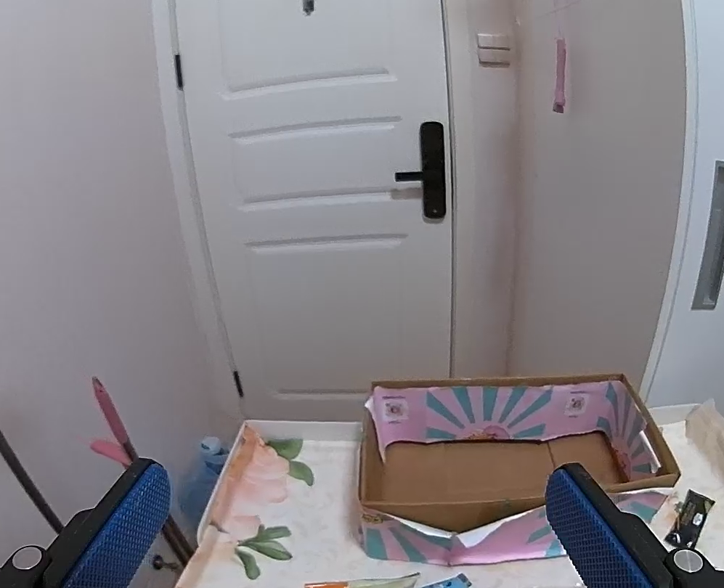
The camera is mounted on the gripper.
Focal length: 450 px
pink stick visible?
Yes.
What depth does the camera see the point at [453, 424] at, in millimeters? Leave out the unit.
510
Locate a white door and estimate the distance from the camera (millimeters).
[330, 148], 1196 mm
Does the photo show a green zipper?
No.
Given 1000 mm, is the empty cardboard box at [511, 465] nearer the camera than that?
Yes.
